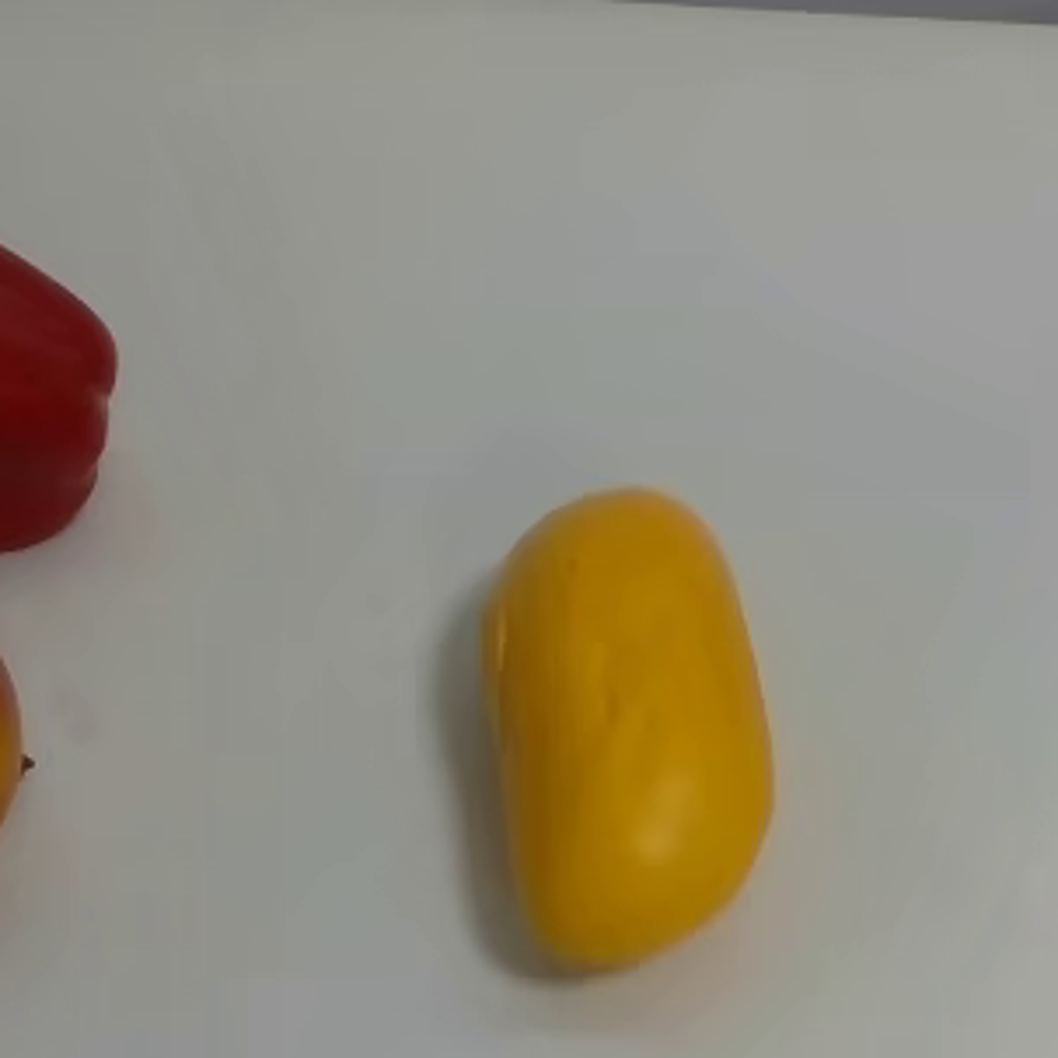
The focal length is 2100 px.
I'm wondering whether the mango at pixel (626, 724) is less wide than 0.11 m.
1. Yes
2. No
1
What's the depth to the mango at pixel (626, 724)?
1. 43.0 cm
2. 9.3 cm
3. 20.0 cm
1
